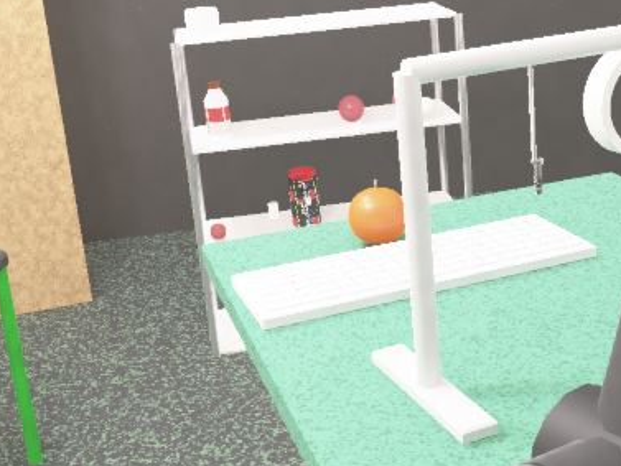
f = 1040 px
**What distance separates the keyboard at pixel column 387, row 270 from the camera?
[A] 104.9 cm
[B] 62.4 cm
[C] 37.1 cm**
[A]

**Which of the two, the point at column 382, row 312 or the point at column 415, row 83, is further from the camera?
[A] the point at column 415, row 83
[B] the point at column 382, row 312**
[B]

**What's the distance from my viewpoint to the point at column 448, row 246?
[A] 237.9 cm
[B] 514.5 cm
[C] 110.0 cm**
[C]

